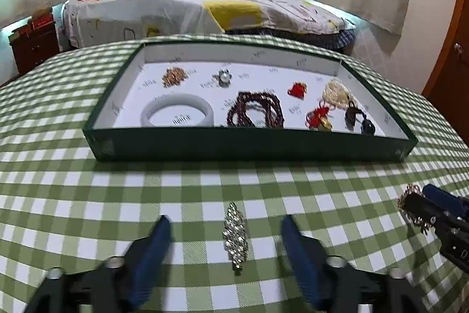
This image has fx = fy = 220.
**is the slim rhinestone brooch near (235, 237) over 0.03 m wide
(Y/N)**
N

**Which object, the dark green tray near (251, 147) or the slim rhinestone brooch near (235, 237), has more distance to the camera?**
dark green tray

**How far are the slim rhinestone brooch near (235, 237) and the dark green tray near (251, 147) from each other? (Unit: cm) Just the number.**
6.8

